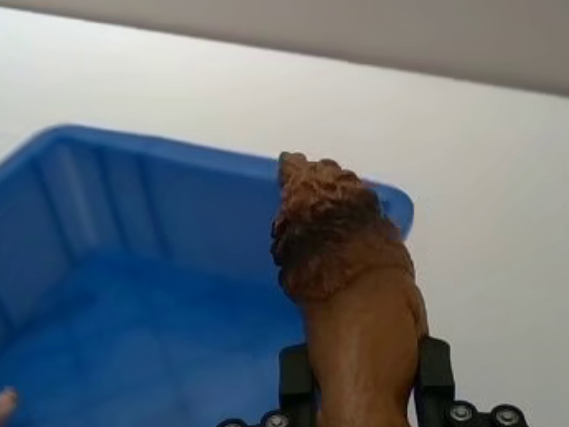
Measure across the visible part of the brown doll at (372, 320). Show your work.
Physical size ≈ 3.0 cm
Opposite edges: (306, 334), (424, 310)
Size in the image = sqrt((424 - 306)^2 + (334 - 310)^2) = 120 px
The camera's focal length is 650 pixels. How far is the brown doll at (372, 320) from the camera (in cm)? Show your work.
Distance = focal length * physical size / size in the image = 650 * 3.0 / 120 = 16.2 cm
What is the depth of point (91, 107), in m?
0.463
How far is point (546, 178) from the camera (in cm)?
39.1
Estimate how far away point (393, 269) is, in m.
0.164
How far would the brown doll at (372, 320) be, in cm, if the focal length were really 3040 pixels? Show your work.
Distance = focal length * physical size / size in the image = 3040 * 3.0 / 120 = 76.0 cm
